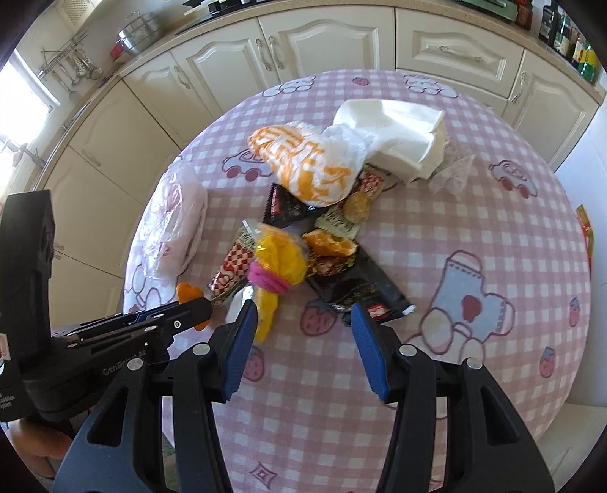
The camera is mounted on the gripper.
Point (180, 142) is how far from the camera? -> I'd estimate 1172 millimetres.
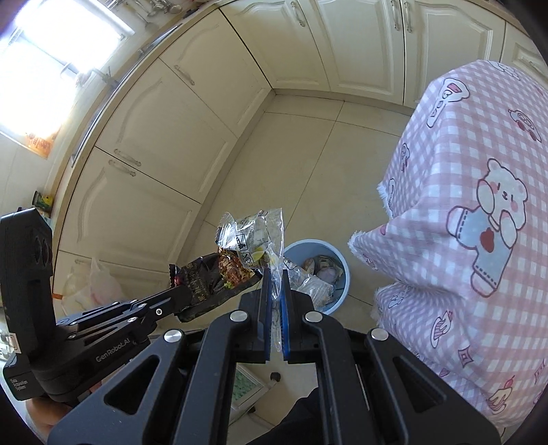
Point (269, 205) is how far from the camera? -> I'd estimate 1026 millimetres.
